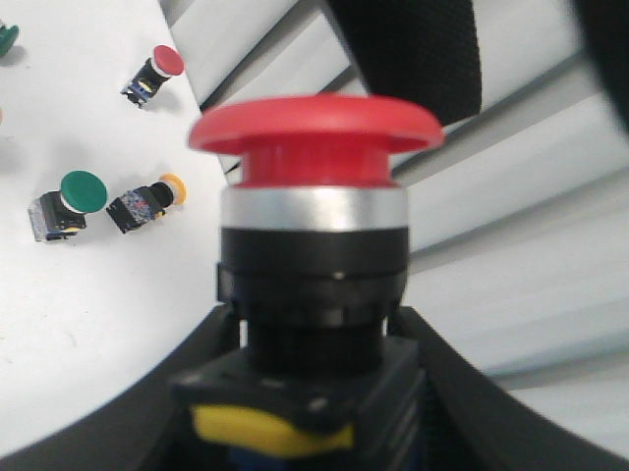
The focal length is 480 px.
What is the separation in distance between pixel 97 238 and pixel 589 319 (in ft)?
1.478

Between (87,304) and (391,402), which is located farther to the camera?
(87,304)

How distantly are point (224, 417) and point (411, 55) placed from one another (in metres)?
0.079

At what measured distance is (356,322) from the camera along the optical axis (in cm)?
7.7

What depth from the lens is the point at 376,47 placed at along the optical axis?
0.102 m

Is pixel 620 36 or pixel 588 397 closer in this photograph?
pixel 620 36

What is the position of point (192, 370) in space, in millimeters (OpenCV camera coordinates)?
(-20, 25, 82)

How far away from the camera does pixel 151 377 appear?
3.18 inches

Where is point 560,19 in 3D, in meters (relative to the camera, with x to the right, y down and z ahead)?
(0.198, -0.163, 0.387)

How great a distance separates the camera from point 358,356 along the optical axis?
79 millimetres

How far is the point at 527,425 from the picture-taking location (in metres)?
0.068

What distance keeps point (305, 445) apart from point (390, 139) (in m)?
0.051

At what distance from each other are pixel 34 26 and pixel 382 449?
60.1cm

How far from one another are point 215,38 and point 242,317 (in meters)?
0.622

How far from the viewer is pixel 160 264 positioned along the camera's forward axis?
1.728ft

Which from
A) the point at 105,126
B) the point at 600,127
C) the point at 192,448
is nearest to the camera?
the point at 192,448

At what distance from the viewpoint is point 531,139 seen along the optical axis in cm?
40.3

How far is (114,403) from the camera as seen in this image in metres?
0.073

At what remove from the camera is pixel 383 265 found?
0.080 meters

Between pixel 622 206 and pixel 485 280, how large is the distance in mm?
124

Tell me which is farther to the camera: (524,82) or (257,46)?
(257,46)

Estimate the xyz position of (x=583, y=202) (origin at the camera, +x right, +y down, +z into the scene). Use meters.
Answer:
(0.239, -0.019, 0.429)

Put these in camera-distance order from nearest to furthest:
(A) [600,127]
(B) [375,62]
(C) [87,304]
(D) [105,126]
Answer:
(B) [375,62]
(A) [600,127]
(C) [87,304]
(D) [105,126]
